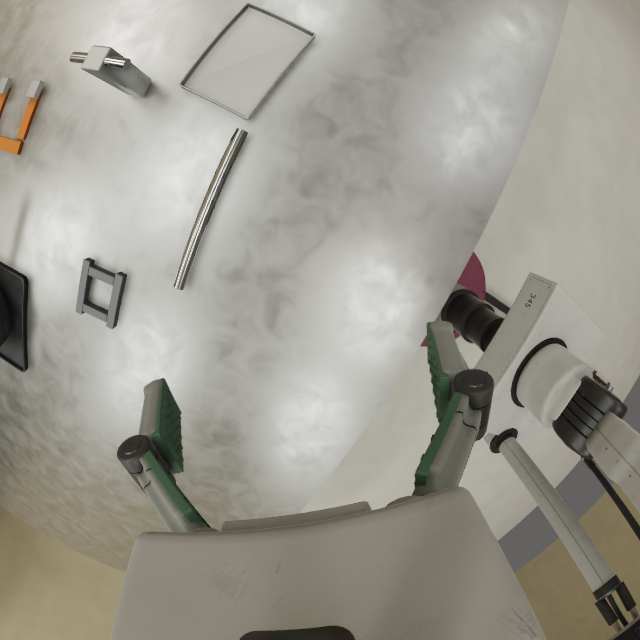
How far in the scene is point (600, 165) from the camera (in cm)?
125.4

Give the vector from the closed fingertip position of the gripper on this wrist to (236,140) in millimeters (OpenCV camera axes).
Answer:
(-106, -280, 220)

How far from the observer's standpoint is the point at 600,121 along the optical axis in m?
1.134

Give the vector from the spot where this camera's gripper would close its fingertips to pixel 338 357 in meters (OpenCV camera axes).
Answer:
(0.045, 0.040, 0.387)

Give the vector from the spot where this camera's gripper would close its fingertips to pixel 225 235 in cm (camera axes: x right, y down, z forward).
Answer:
(-13.2, -15.5, 28.9)

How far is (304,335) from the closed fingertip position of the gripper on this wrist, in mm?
365

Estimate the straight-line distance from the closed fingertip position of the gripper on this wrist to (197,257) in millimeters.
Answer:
368

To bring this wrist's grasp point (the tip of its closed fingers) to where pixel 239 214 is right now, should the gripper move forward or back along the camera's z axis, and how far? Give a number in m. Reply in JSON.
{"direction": "forward", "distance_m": 0.280}

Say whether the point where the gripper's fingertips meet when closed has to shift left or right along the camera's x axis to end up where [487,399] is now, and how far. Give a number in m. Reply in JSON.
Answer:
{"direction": "right", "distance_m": 0.071}

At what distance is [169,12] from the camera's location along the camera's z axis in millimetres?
281

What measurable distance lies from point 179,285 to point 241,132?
248mm

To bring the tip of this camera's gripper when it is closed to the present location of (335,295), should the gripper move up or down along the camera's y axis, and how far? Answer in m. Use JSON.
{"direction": "up", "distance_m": 0.066}

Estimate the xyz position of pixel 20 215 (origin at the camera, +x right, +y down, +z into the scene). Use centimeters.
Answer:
(-57.4, -20.0, 36.9)

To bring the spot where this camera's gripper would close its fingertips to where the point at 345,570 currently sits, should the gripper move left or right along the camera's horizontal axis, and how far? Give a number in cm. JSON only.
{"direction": "right", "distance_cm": 1.6}

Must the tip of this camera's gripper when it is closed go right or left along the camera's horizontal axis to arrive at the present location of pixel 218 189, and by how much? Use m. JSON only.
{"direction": "left", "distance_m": 0.134}

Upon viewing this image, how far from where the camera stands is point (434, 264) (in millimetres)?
495

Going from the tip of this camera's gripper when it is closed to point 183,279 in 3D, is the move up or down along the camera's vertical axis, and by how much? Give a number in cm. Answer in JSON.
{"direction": "up", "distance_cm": 8.9}

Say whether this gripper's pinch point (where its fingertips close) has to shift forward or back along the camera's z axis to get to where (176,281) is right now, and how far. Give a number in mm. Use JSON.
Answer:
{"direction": "forward", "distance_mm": 288}
